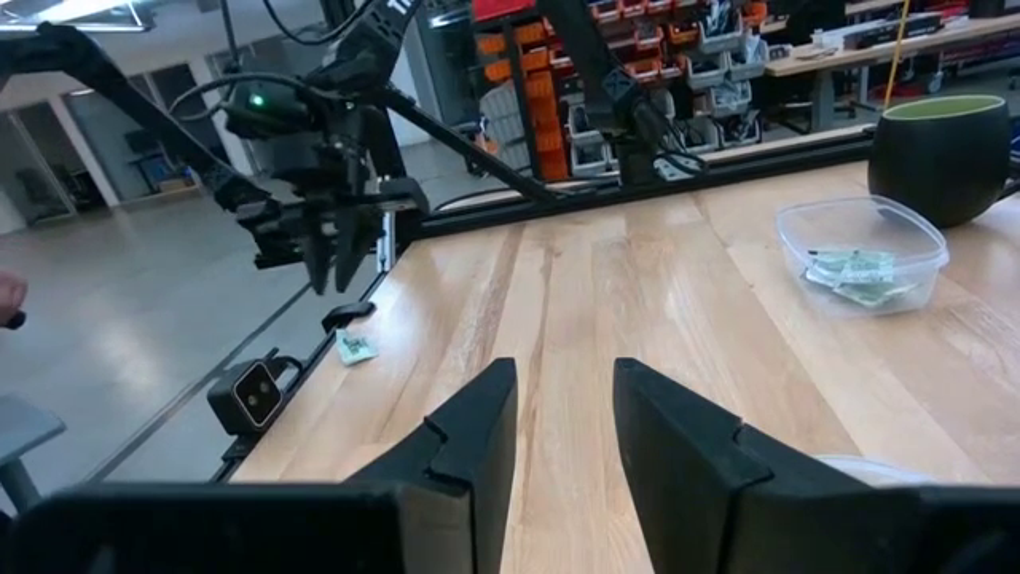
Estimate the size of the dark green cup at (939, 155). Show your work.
Physical span ≈ 12.3 cm
Edge pixels: (937, 97), (943, 227)
Span in pixels = √((943 − 937)² + (227 − 97)²) = 130 px
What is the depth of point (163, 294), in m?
3.578
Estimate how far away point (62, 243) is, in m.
4.711
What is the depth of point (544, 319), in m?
0.491
